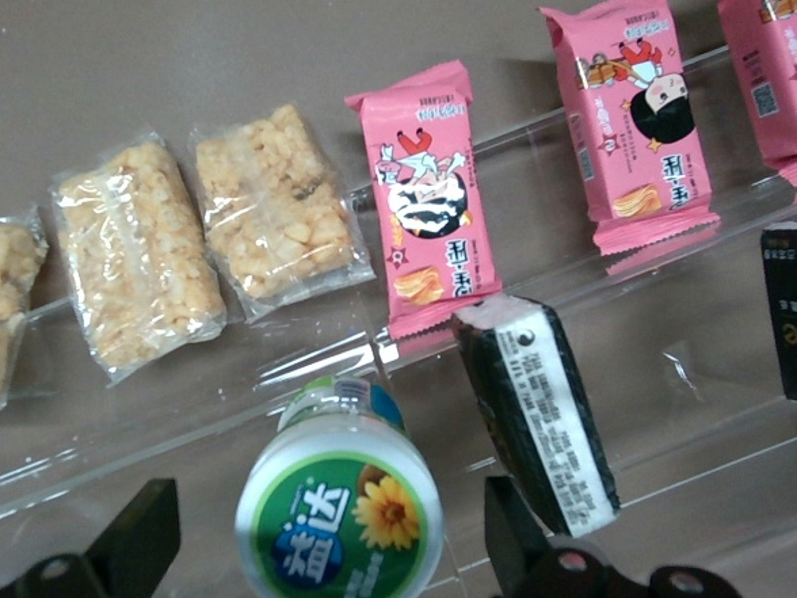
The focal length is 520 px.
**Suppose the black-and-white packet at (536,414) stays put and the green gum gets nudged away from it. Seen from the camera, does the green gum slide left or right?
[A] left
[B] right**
A

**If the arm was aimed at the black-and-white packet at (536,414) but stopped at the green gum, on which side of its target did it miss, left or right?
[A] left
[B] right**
A

